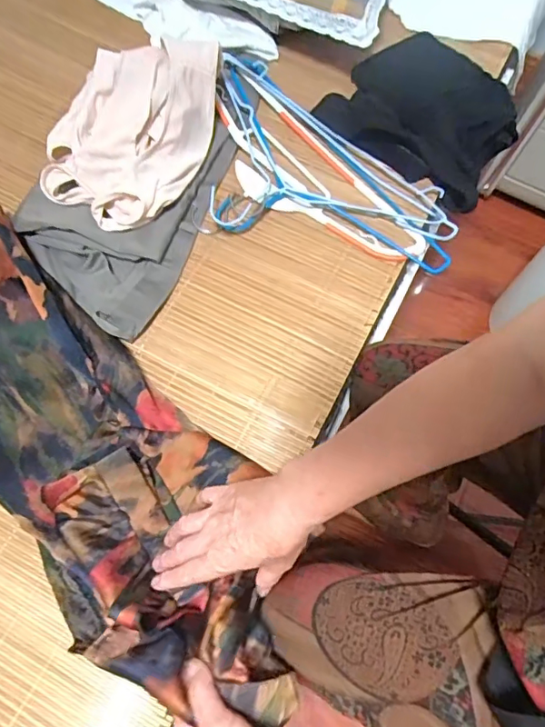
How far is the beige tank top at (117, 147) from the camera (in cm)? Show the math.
Edges: (127, 50), (127, 230)
Physical size ≈ 21.9 cm
Size in the image = 230 - 50 = 180 px
Focal length ≈ 510 px
Distance = focal length × physical size / size in the image = 510 × 21.9 / 180 = 62.0 cm
